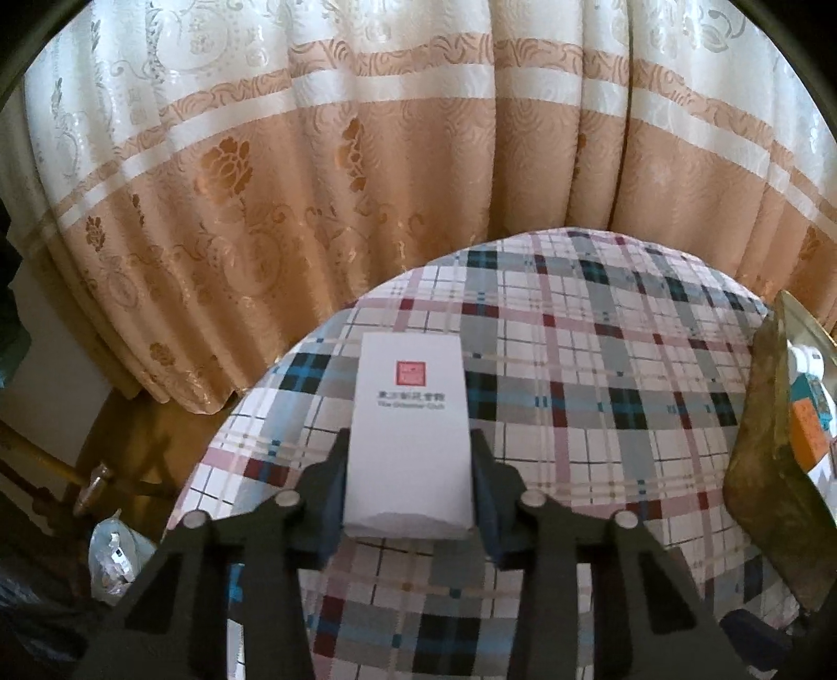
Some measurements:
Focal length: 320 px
distance camera to the white box (mm) = 93
the white box physical width (mm) = 39
